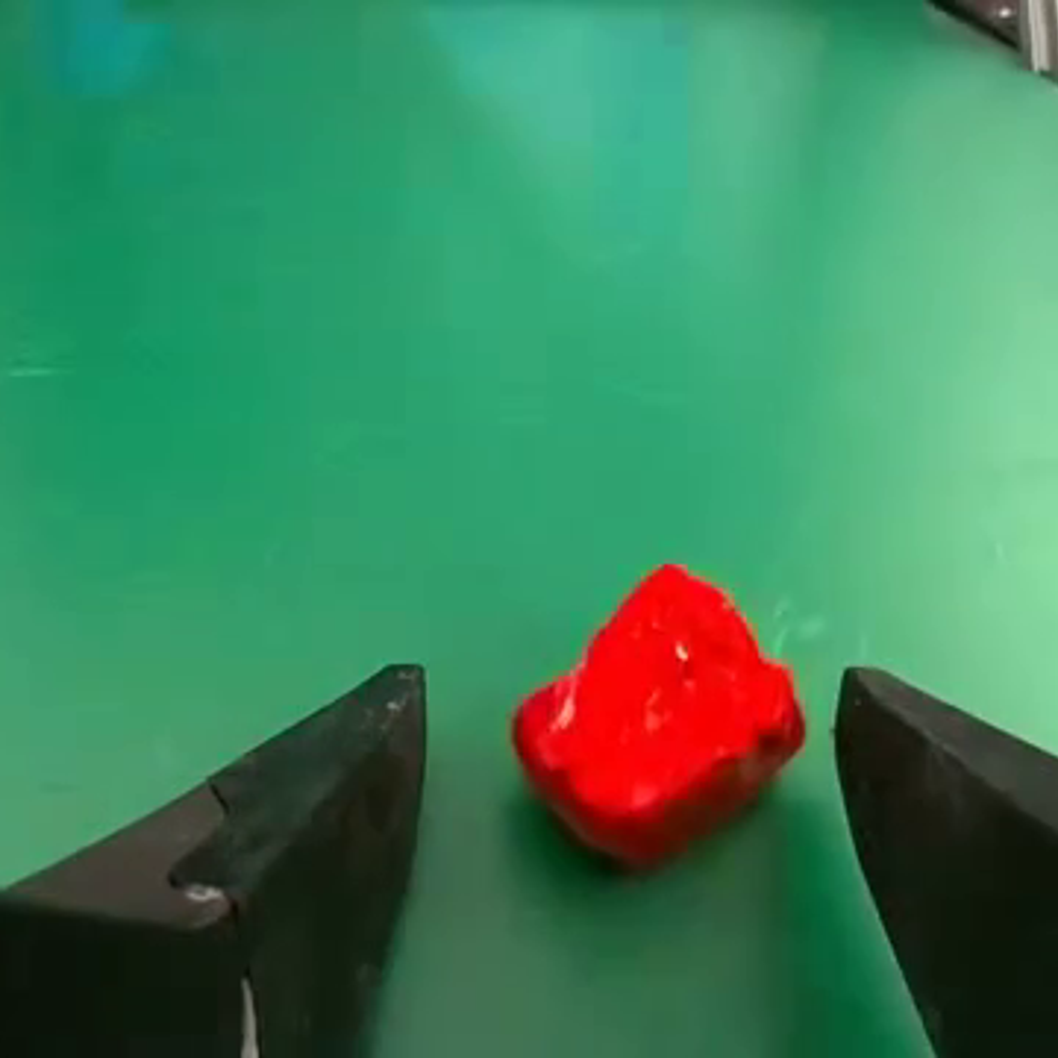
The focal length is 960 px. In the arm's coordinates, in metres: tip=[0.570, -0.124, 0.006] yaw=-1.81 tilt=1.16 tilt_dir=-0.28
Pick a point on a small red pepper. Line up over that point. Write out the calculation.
Small red pepper: at (662, 715)
Spot straight below the gripper: (643, 707)
Error right in the image ≈ 0.002 m
Error up in the image ≈ -0.007 m
Image right, in the arm's axes = (cos(yaw), sin(yaw)) = (cos(-1.81), sin(-1.81)) = (-0.237, -0.972)
Image up, in the arm's axes = (-sin(yaw), cos(yaw)) = (0.972, -0.237)
Move = error right · image right + error up · image up = 0.002 · (-0.237, -0.972) + (-0.007) · (0.972, -0.237) = (-0.007, 0.000) m
New position = tip + move = (0.570, -0.124) + (-0.007, 0.000) = (0.563, -0.124) m
Distance to move = √((-0.007)² + 0.000²) = 0.007 m
Lined up already (within 0.02 m)? 0.007 < 0.02, so yes
